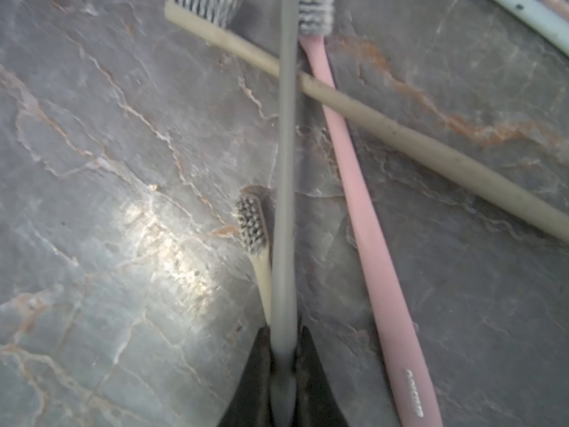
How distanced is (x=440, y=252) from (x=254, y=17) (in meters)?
0.12

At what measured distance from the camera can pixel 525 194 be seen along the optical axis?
97mm

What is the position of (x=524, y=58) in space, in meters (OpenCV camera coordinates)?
(0.099, -0.060, 0.099)

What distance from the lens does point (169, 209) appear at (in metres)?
0.09

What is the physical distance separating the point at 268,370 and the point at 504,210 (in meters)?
0.11

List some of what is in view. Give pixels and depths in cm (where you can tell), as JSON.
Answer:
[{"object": "cream toothbrush", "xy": [257, 244], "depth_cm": 9.5}, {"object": "beige toothbrush", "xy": [453, 158], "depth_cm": 9.5}, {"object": "grey toothbrush", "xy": [285, 148]}, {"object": "pink toothbrush", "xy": [364, 221], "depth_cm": 9.5}]

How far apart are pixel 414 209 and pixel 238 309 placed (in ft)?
0.27

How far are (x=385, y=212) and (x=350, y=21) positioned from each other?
0.240 feet

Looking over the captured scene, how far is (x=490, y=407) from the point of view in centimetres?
10.6

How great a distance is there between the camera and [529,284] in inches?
4.10

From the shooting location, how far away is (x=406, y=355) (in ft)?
0.31

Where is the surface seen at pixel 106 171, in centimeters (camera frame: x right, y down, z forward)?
(-7.0, -1.5, 9.3)

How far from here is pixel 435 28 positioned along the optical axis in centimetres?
9.7

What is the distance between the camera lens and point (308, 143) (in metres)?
0.10

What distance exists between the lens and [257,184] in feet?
0.32
